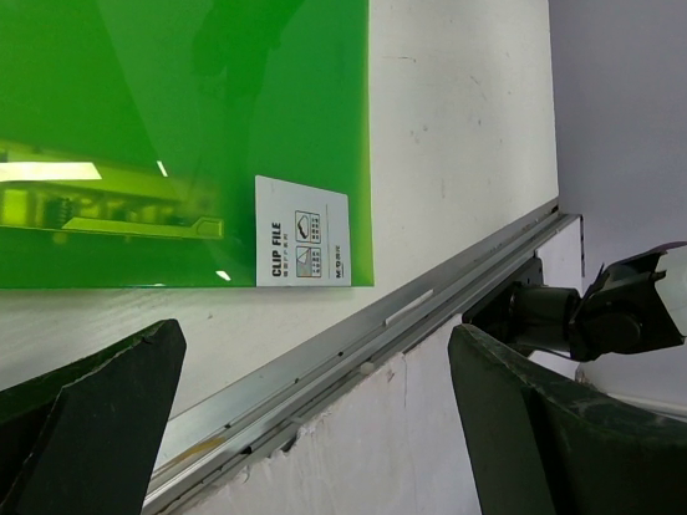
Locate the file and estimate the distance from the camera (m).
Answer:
[154, 125], 0.197 m

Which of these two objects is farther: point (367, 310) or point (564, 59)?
point (564, 59)

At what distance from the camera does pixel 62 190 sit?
16.9 centimetres

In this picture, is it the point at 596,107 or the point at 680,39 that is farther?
the point at 596,107

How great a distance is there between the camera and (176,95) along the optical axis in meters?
0.205

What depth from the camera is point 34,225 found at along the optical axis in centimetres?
16.1

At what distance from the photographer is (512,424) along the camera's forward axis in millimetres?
97

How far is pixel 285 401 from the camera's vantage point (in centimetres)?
27.2

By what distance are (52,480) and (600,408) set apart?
0.308 ft

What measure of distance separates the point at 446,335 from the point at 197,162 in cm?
25.8

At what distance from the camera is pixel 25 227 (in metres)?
0.159

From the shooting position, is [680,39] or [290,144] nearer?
[290,144]

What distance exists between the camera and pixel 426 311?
0.398 m

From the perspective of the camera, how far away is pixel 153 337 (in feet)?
0.417

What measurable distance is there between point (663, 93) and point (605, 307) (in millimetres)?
356

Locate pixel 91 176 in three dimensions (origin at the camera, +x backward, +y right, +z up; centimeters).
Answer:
(-17.7, -9.2, 3.0)

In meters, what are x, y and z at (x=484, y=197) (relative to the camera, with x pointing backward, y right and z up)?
(-0.461, 0.132, 0.056)

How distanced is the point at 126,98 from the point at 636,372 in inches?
30.59
